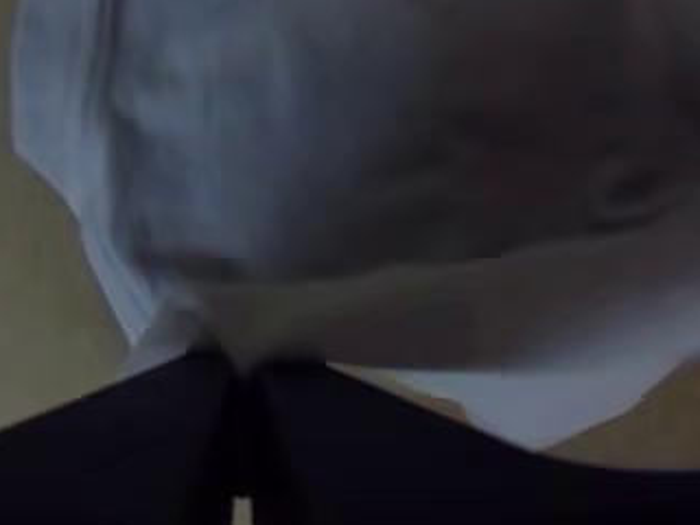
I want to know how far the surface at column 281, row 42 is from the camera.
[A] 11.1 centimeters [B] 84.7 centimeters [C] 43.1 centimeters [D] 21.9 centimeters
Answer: [D]
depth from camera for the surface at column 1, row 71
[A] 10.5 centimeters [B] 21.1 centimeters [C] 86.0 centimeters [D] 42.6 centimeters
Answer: [B]
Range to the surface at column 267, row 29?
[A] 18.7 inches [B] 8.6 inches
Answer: [B]
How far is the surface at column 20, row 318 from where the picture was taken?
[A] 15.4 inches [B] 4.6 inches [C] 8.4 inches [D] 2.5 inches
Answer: [C]
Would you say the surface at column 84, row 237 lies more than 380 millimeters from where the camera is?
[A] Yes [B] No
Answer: [B]
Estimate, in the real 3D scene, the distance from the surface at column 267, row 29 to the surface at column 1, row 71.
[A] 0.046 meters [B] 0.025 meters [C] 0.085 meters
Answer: [C]
